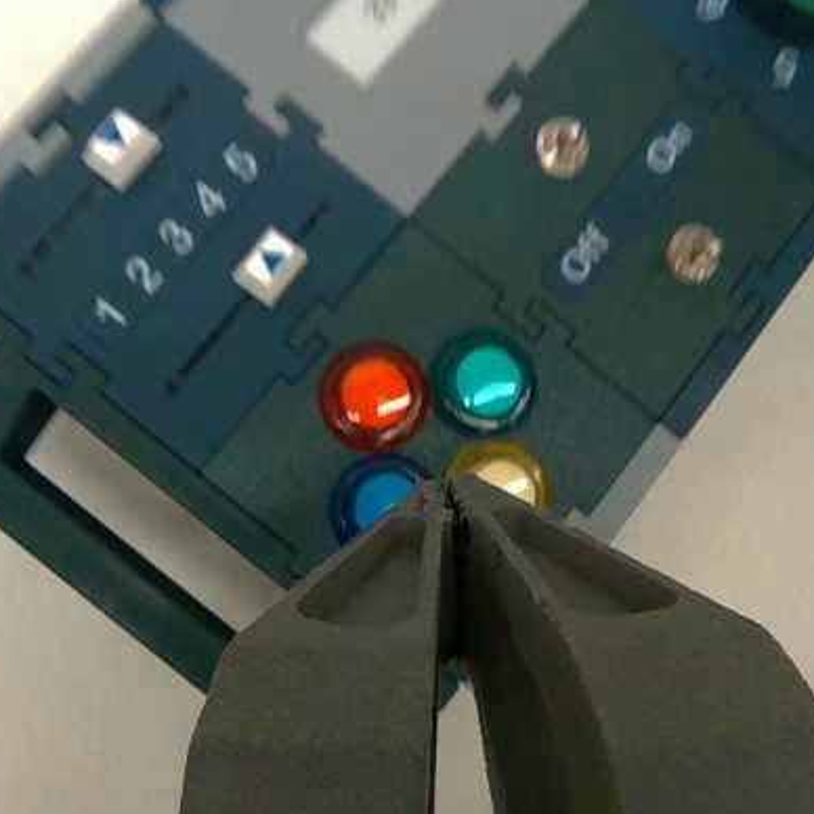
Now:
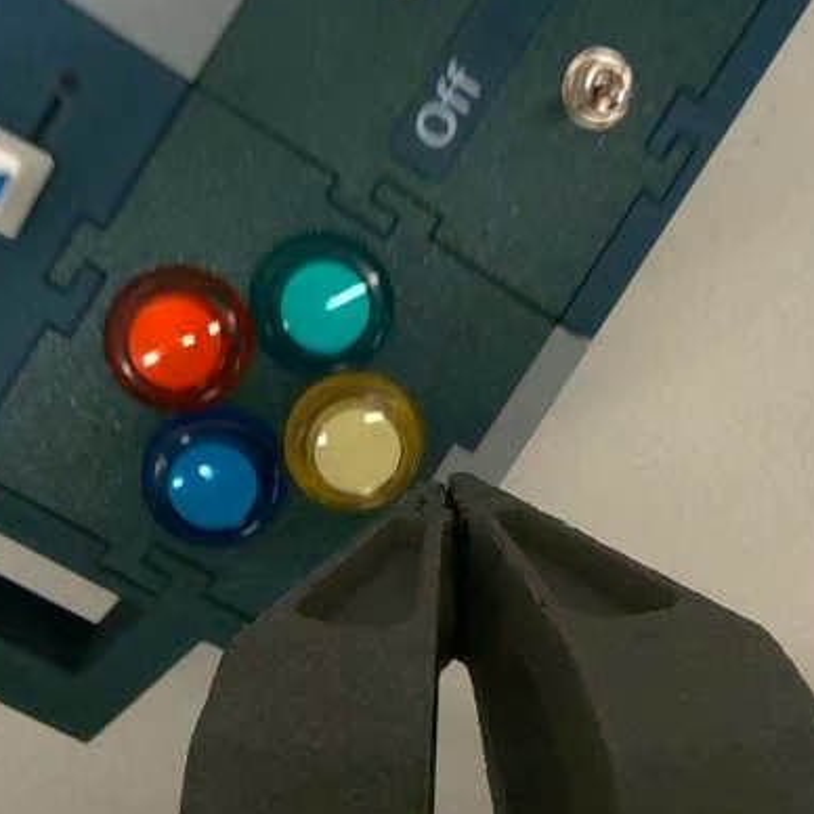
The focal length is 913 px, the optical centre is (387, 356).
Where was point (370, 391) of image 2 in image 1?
[510, 454]
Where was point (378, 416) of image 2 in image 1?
[515, 475]
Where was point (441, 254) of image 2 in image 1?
[574, 358]
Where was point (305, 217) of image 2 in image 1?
[477, 318]
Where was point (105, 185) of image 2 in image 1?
[337, 280]
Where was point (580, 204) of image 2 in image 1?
[678, 334]
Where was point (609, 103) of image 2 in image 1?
[701, 265]
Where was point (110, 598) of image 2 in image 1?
hidden
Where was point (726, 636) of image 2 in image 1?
on the gripper
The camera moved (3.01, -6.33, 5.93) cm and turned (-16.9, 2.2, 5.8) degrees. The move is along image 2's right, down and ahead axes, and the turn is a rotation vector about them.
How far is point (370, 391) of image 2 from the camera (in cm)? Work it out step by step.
Same point in image 1: (510, 454)
Lens distortion: small
With the camera's turn undone = (510, 454) rotated by (16.9, -2.2, -5.8) degrees = (471, 171)
Shift in y = 171 − 391 = -220 px
Pixels from centre = 171 − 356 = -185 px
Depth = (focal length × move down − pixels from centre × move ahead) ÷ shift = (913 × (-6.33) − (-185) × 5.93) ÷ (-220) = (-5779.29 − (-1097.05)) ÷ (-220) = -4682.24 ÷ (-220) = 21.3 cm
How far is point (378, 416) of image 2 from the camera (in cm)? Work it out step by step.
Same point in image 1: (515, 475)
Lens distortion: small
With the camera's turn undone = (515, 475) rotated by (16.9, -2.2, -5.8) degrees = (478, 192)
Shift in y = 192 − 416 = -224 px
Pixels from centre = 192 − 356 = -164 px
Depth = (focal length × move down − pixels from centre × move ahead) ÷ shift = (913 × (-6.33) − (-164) × 5.93) ÷ (-224) = (-5779.29 − (-972.52)) ÷ (-224) = -4806.77 ÷ (-224) = 21.5 cm
